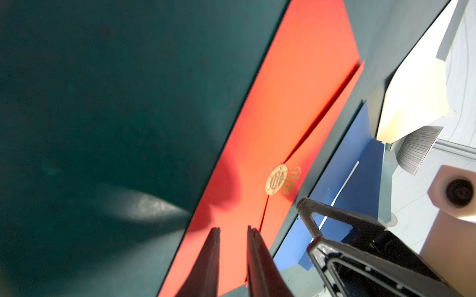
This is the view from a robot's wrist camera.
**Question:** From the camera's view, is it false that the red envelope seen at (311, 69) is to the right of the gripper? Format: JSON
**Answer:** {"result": "no"}

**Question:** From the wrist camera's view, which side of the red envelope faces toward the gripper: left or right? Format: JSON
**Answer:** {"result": "left"}

